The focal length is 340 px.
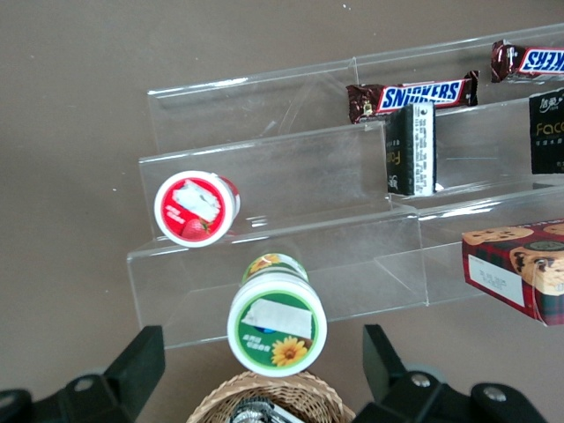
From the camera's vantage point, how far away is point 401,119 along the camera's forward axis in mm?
276

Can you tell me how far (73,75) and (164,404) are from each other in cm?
41.4

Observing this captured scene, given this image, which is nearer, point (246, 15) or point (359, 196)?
point (359, 196)

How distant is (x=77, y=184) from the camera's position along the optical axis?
39.8 cm

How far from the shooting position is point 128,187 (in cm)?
40.1

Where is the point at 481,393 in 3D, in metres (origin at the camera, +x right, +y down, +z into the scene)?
(0.052, 0.049, 0.090)

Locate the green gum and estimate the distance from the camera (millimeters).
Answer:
[278, 322], 182 millimeters

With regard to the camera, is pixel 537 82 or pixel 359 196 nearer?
pixel 359 196

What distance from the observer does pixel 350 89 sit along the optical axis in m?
0.371

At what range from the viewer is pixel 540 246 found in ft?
0.686

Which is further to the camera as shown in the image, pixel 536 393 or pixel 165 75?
pixel 536 393

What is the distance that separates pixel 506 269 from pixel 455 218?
6.5 centimetres

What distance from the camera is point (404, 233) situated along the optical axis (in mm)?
271

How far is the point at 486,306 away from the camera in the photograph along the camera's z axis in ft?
1.414

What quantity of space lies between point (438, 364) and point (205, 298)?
33.5cm

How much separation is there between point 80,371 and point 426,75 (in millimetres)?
558

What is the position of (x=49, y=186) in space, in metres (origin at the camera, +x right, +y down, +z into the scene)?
(-0.279, -0.030, 0.397)

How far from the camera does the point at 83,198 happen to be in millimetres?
400
